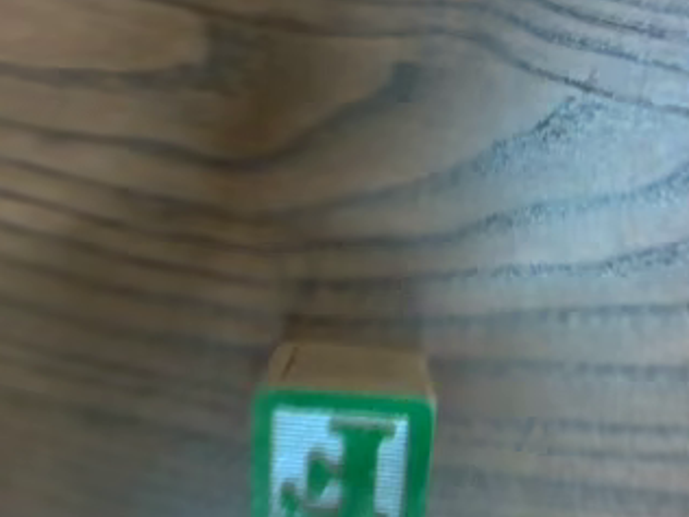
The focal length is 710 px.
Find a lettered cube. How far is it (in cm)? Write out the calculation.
Position in the image: (343, 402)
Edges: (253, 443), (431, 458)
Apparent size = √((431 - 253)² + (458 - 443)²) = 179 px
Real size ≈ 3.2 cm
Depth = focal length × real size / apparent size = 710 × 3.2 / 179 = 12.7 cm
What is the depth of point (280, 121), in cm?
13.6
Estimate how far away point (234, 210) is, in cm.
14.2
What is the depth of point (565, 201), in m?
0.132
